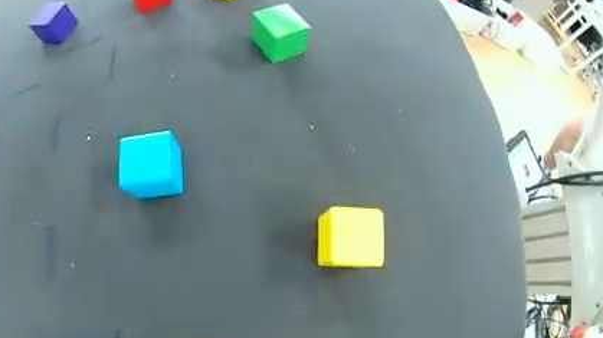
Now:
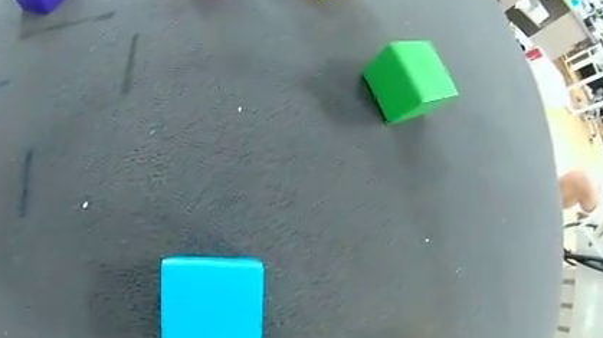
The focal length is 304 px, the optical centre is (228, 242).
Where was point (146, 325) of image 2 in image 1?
[124, 199]
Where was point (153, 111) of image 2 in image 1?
[127, 86]
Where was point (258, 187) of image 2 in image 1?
[186, 112]
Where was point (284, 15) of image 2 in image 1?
[202, 17]
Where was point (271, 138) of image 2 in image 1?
[193, 86]
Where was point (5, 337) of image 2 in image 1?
[37, 230]
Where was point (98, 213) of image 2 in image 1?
[98, 142]
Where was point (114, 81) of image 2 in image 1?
[104, 75]
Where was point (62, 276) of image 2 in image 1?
[77, 181]
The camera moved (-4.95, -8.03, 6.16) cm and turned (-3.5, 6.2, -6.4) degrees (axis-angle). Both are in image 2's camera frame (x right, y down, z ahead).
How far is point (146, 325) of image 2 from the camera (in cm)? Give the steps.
Match in image 1: (124, 199)
Lens distortion: small
Without the rotation = (124, 199) rotated by (3.5, -6.2, 6.4) degrees = (91, 164)
Shift in y = 164 - 325 = -161 px
Pixels from centre = 164 - 242 = -78 px
Depth = (focal length * move down - pixels from centre * move ahead) / shift = (304 * (-8.03) - (-78) * 6.16) / (-161) = (-2441.12 - (-480.48)) / (-161) = -1960.64 / (-161) = 12.2 cm
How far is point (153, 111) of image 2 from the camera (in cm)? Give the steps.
Match in image 1: (127, 86)
Lens distortion: too large to triangulate
Estimated depth: about 11.7 cm
